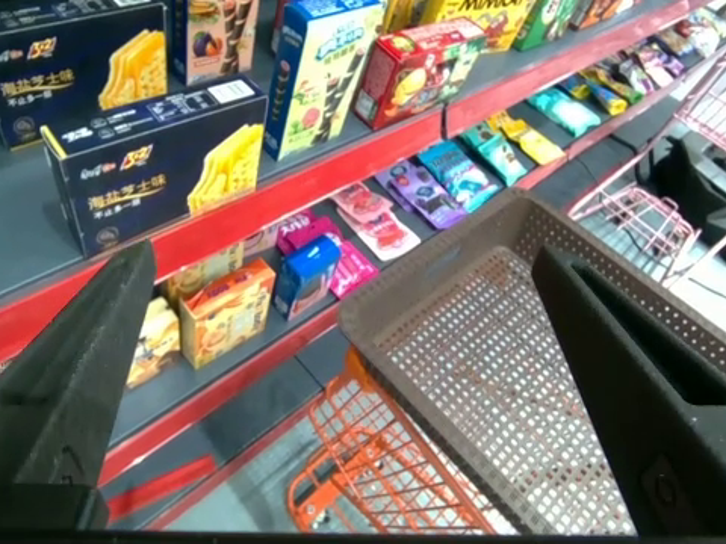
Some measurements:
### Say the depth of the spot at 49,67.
I'd estimate 40.1 cm.

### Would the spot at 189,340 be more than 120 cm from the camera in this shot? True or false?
False.

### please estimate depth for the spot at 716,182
The depth is 213.1 cm.

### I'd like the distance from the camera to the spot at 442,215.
Close to 114.0 cm.

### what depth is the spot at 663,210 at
Roughly 206.2 cm.

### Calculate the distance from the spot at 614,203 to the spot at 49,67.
Estimated: 208.6 cm.

